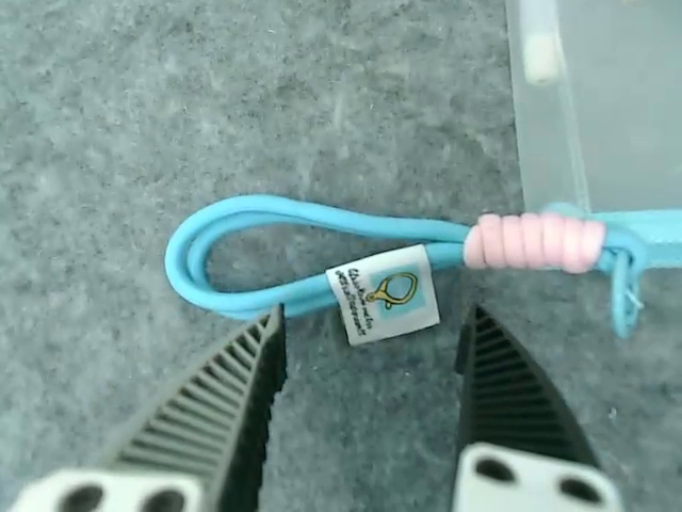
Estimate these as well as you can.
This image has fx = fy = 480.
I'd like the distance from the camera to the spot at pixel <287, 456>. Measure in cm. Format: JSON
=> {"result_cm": 14.6}
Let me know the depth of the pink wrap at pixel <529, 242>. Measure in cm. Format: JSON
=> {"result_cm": 13.4}
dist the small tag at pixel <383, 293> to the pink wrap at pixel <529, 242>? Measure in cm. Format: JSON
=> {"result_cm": 4.4}
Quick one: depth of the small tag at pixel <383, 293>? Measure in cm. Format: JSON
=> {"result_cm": 14.5}
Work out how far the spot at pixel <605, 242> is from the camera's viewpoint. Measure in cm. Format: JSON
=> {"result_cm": 13.4}
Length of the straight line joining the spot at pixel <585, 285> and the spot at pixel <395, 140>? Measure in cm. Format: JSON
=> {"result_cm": 7.6}
